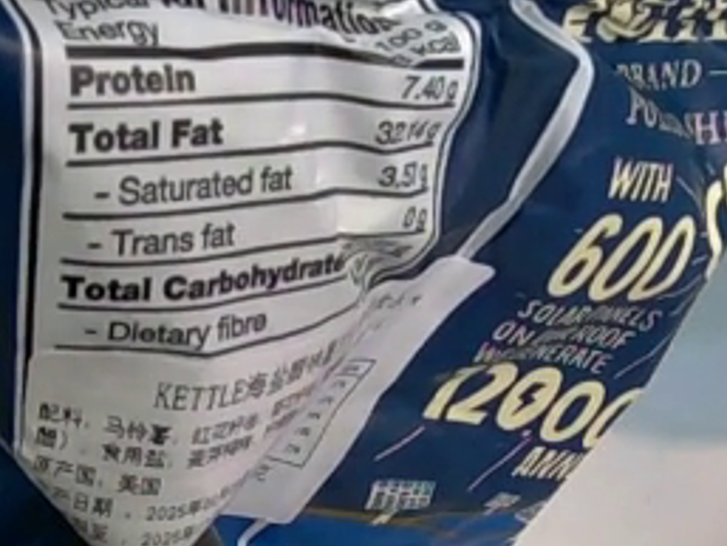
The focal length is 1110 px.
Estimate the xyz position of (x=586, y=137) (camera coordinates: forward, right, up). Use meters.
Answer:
(0.114, 0.021, 0.013)

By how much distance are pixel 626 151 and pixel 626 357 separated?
1.22 inches

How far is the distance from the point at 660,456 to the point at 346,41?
359mm

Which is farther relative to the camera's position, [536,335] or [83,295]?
[536,335]

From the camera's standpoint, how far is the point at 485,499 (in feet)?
0.501

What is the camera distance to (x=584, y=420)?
0.145m

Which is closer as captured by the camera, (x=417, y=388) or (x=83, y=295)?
(x=83, y=295)

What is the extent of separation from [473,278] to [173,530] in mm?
41

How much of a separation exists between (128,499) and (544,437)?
6.1 cm

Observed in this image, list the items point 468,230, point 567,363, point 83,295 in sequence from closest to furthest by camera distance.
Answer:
1. point 83,295
2. point 468,230
3. point 567,363

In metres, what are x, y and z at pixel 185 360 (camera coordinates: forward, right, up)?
(0.096, -0.016, -0.008)

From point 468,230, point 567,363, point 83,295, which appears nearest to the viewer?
point 83,295

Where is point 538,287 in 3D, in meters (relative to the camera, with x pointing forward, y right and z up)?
(0.124, 0.019, -0.002)

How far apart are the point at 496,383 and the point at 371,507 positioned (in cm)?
2.6

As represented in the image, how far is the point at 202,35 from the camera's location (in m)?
0.088

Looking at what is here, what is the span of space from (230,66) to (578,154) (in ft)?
0.133

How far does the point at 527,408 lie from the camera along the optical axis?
0.140 meters

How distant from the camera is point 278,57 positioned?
92mm

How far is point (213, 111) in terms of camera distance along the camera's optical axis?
0.089 meters

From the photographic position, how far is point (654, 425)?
1.328 ft

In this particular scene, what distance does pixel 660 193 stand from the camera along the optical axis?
123 mm

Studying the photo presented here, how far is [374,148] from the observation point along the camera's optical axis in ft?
0.328
